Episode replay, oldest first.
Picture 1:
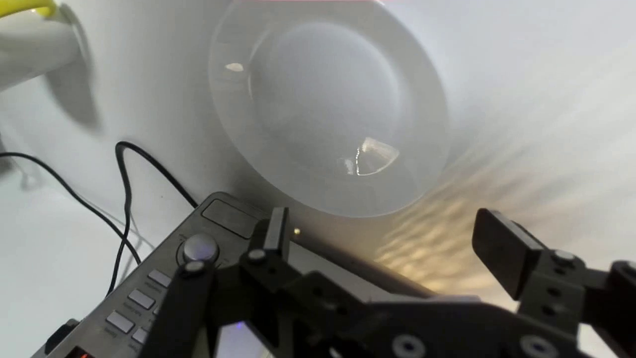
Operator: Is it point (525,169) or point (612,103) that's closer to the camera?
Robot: Point (612,103).
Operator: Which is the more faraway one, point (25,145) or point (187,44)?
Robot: Point (25,145).
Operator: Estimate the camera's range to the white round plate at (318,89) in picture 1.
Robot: 25.6 cm.
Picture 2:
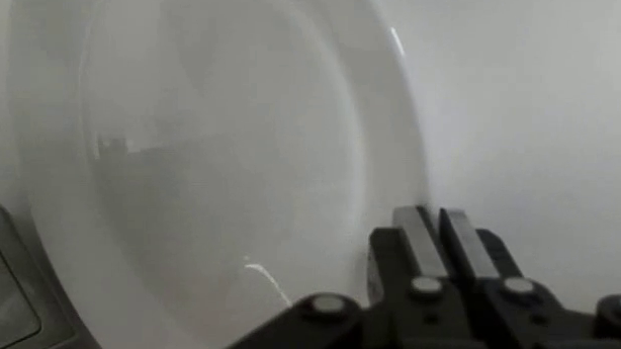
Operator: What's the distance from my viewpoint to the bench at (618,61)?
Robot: 14.8 cm.
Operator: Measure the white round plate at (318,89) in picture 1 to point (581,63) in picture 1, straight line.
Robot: 15.6 cm.
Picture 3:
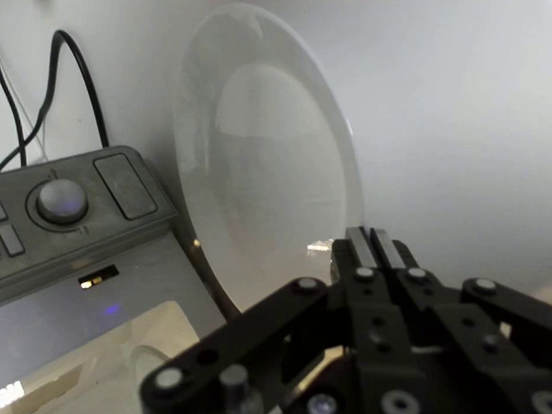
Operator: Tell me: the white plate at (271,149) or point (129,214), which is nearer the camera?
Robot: The white plate at (271,149).
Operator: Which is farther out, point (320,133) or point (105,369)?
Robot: Point (105,369).
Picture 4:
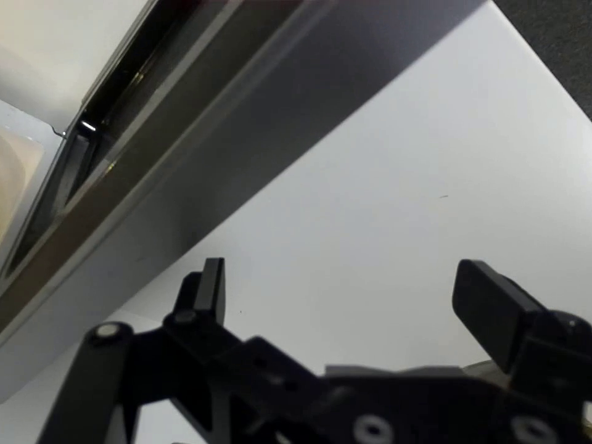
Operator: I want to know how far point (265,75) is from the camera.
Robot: 9.2 cm.
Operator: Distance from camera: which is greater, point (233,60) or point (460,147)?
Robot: Point (460,147).
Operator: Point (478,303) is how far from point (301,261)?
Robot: 41.9 cm.
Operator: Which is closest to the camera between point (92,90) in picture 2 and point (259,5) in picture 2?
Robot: Point (259,5) in picture 2.
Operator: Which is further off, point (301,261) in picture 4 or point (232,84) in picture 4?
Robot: Point (301,261) in picture 4.
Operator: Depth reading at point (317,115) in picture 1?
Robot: 27.1 cm.
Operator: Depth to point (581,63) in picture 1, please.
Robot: 17.5 cm.
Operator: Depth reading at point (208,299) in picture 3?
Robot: 34.0 cm.
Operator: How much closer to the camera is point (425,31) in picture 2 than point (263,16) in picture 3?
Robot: 4.1 cm.
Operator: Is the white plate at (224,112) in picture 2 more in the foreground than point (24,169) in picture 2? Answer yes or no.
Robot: Yes.
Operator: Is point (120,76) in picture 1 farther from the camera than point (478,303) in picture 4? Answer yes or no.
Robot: Yes.
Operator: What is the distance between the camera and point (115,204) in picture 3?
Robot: 31.7 cm.
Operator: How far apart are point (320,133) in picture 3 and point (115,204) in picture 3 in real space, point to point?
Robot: 18.2 cm.
